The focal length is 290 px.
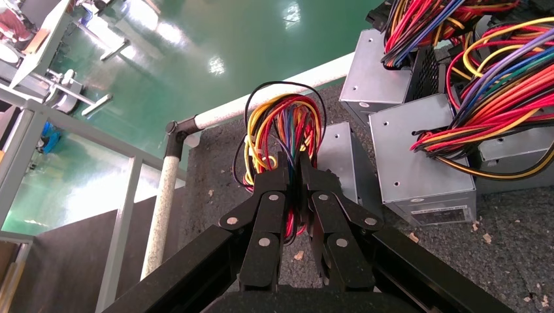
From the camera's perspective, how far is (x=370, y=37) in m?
0.291

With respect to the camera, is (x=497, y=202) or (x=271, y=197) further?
(x=497, y=202)

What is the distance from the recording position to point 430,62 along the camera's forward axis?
0.974 ft

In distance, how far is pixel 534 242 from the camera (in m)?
0.272

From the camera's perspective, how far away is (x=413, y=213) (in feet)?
0.886

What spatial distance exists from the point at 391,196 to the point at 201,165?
43.9cm

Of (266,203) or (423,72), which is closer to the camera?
(266,203)

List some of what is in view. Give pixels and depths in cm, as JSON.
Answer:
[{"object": "table", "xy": [216, 169], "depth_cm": 56.5}]

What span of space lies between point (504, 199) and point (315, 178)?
273 millimetres

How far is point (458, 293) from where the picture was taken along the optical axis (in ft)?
0.250

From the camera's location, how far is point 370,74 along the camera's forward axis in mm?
277

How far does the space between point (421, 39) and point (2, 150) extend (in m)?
0.896

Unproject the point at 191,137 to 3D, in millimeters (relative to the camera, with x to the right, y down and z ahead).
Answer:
(-184, -47, 605)

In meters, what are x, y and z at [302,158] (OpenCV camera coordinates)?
(0.015, -0.001, 0.164)

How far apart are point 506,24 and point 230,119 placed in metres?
0.443

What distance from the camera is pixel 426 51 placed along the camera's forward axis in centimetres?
28.5

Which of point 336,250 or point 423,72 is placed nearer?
point 336,250

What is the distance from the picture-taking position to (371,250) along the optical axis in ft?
0.342
